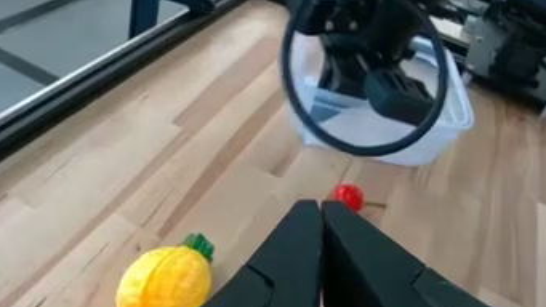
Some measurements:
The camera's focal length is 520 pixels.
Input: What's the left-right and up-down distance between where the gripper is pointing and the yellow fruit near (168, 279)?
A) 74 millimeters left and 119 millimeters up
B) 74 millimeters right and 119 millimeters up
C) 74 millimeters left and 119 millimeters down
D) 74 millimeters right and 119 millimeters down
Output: C)
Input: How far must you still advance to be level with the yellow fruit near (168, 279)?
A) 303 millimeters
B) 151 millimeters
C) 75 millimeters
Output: B)
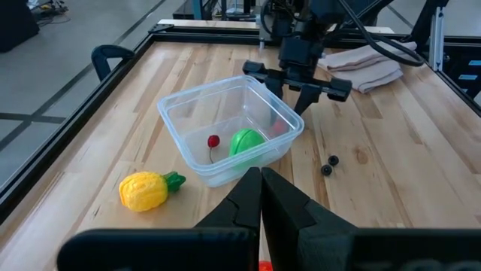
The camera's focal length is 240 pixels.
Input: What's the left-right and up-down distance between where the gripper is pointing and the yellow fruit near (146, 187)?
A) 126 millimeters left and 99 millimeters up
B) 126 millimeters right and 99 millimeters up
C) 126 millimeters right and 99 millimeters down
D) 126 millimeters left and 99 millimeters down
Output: D)
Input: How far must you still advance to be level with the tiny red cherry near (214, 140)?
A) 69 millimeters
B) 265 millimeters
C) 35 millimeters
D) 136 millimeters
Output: B)
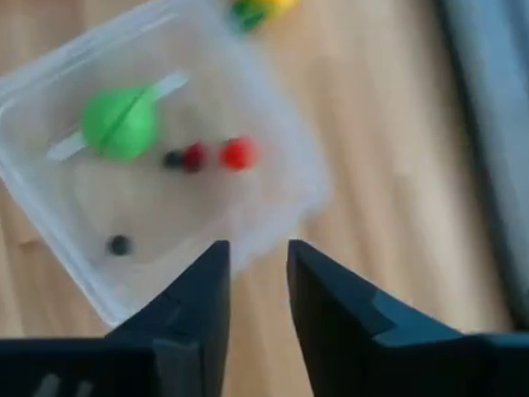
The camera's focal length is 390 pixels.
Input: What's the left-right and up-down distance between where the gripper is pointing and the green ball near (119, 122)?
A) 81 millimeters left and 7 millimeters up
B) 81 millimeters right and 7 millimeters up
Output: A)
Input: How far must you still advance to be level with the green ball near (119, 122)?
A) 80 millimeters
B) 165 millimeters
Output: B)
